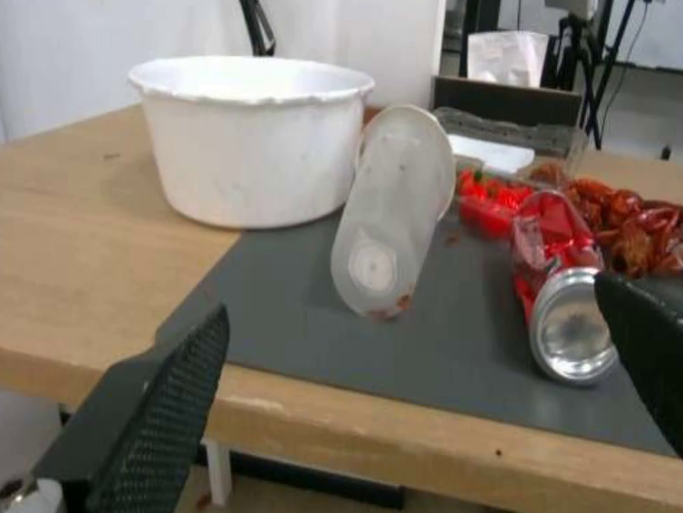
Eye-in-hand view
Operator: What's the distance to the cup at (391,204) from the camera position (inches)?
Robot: Estimated at 11.4 inches.
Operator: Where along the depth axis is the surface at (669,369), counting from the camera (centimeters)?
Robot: Roughly 8.4 centimeters.
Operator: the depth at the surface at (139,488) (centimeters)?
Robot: 7.6 centimeters from the camera.
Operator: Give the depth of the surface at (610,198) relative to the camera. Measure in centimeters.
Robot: It's roughly 45.2 centimeters from the lens.
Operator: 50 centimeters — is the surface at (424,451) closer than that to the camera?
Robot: yes
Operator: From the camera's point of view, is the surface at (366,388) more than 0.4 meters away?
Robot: no
